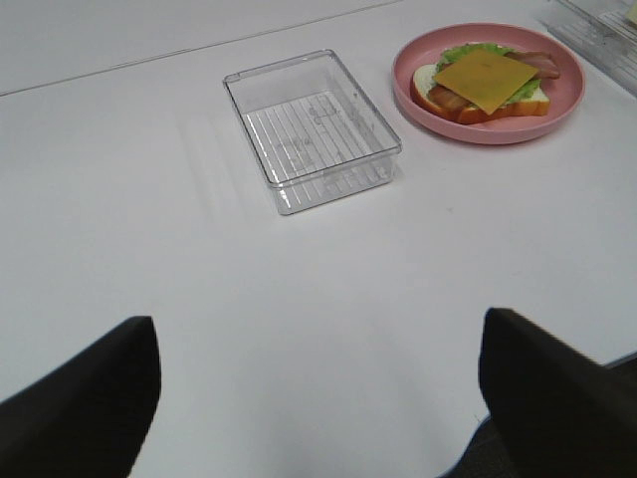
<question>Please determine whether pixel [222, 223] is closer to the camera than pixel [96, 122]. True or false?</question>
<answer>True.</answer>
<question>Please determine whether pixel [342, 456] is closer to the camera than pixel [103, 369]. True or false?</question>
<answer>False.</answer>
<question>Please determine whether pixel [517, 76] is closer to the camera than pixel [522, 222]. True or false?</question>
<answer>False.</answer>
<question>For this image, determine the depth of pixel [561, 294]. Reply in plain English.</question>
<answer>It's roughly 40.2 cm from the lens.</answer>
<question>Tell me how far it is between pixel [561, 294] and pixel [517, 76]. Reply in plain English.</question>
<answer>About 25.4 cm, straight-line.</answer>
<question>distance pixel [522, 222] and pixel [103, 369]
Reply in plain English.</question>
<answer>The distance is about 42.8 cm.</answer>
